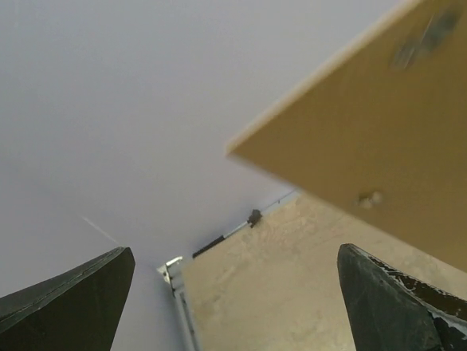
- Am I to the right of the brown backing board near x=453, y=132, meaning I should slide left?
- no
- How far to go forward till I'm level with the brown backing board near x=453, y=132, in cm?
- The brown backing board near x=453, y=132: 4.7 cm.
